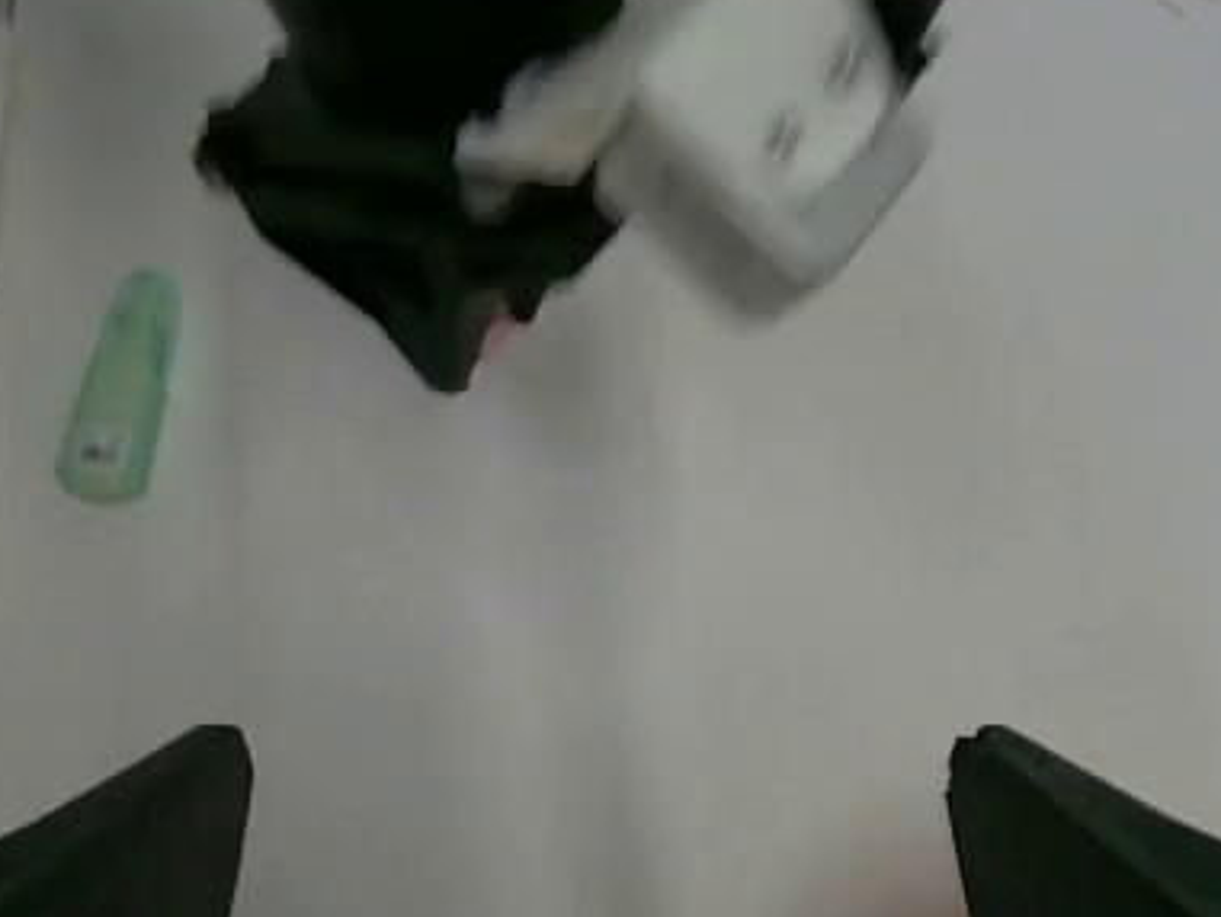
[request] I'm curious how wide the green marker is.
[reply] Around 1.0 inches
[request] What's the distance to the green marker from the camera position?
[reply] Around 15.9 inches
